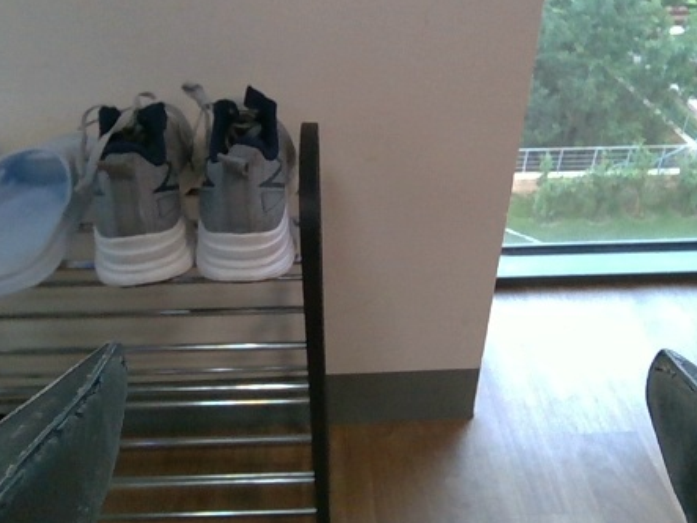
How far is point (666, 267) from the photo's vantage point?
1.331 m

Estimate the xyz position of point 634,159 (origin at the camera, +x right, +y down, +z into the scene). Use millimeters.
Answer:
(538, -192, 1173)

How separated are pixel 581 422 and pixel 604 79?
0.583m

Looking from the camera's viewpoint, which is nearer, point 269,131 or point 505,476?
point 269,131

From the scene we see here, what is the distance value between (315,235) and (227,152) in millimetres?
101

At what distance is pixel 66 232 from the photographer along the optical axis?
53.2cm

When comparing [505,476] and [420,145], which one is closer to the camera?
[420,145]

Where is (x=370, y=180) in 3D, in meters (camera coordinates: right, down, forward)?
(0.025, -0.091, 0.697)

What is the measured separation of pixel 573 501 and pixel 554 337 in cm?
36.8

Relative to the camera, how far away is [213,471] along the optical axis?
0.953 metres

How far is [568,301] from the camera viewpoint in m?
1.339

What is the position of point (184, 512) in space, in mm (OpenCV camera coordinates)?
(-223, 341, 865)

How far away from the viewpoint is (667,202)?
1245mm

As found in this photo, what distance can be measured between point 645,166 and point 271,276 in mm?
909

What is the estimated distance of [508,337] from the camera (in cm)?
124.2

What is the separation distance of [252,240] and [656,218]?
1.024 metres

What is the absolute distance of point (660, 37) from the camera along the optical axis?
1.012 m

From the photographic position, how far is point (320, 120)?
647 mm

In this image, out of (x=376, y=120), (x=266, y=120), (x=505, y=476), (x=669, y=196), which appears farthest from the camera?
(x=669, y=196)

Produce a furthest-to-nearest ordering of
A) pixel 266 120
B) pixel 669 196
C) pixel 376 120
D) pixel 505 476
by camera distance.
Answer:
pixel 669 196, pixel 505 476, pixel 376 120, pixel 266 120

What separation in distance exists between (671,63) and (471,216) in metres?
0.577

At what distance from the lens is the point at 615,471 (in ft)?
3.290

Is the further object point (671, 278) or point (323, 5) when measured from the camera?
point (671, 278)
